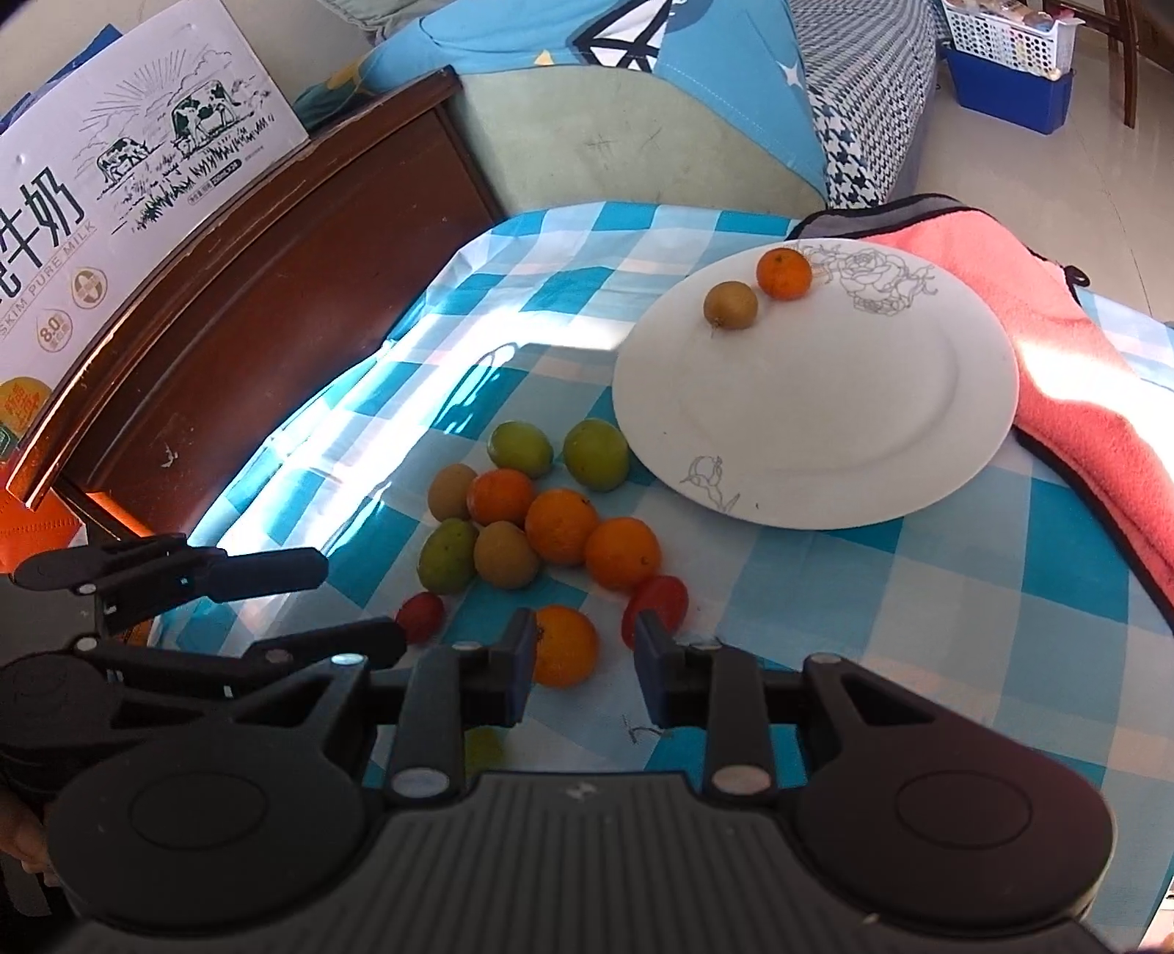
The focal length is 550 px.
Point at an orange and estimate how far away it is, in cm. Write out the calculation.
Position in the image: (621, 555)
Edge pixels: (589, 574), (652, 532)
Apparent span = sqrt((652 - 589)**2 + (574 - 532)**2) = 76 px
True span ~ 2.9 cm
Distance from the camera = focal length * true span / apparent span = 550 * 2.9 / 76 = 21.0 cm
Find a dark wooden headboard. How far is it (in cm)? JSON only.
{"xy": [295, 282], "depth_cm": 35.7}
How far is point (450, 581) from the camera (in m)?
0.238
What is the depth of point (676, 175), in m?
0.377
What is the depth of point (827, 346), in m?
0.249
